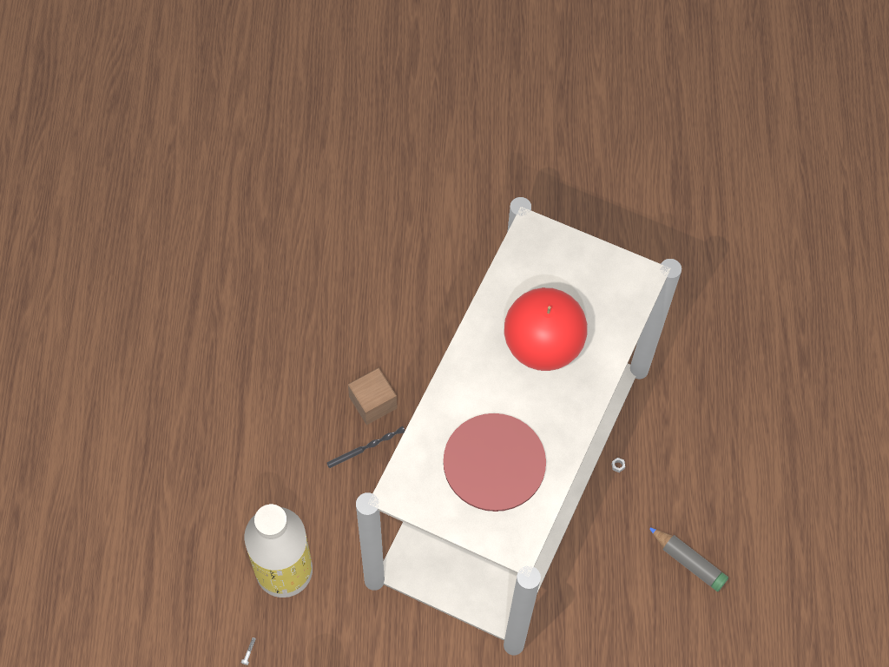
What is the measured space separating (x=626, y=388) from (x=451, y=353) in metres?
0.312

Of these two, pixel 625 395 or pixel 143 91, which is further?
pixel 143 91

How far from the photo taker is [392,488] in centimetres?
140.3

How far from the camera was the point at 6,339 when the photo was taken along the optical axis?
5.654ft

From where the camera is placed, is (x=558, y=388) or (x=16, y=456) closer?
(x=558, y=388)

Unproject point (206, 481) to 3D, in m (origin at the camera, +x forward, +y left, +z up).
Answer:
(1.657, 0.250, -0.155)

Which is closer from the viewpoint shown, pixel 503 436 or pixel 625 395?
pixel 503 436

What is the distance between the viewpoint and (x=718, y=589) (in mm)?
1602

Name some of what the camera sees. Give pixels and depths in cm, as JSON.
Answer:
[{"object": "marker", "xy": [691, 559], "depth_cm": 161.0}, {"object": "coaster", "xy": [494, 462], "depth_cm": 141.0}]

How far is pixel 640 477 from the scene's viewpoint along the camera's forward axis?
5.467 ft

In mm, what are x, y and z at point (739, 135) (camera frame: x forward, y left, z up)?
(1847, -345, 231)

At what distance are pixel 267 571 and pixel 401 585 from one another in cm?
15.3

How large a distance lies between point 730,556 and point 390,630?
0.359 m

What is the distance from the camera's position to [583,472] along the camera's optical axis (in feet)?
5.455

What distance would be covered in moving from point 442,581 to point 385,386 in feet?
0.701

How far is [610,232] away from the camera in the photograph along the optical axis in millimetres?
1791

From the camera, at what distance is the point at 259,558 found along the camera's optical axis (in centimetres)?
150.2

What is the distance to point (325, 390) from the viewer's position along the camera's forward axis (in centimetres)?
170.3
